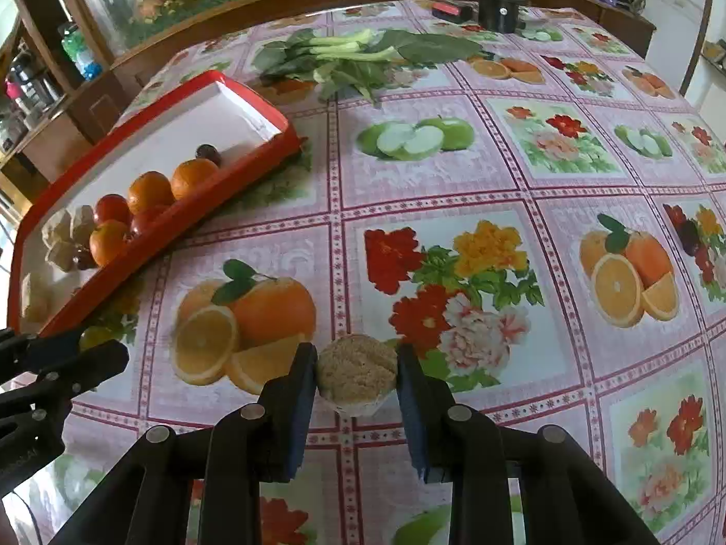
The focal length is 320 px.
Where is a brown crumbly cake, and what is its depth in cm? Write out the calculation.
Pixel: (357, 372)
Edges: (317, 375), (396, 375)
Apparent size = 396 − 317 = 79 px
Actual size ≈ 2.7 cm
Depth = focal length × actual size ÷ apparent size = 320 × 2.7 ÷ 79 = 10.9 cm
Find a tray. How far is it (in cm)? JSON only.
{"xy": [156, 229], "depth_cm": 16.7}
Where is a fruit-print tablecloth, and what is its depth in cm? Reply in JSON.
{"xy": [511, 184], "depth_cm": 18.0}
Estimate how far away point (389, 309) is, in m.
0.155
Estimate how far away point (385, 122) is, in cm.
22.5
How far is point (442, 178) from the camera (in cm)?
18.9
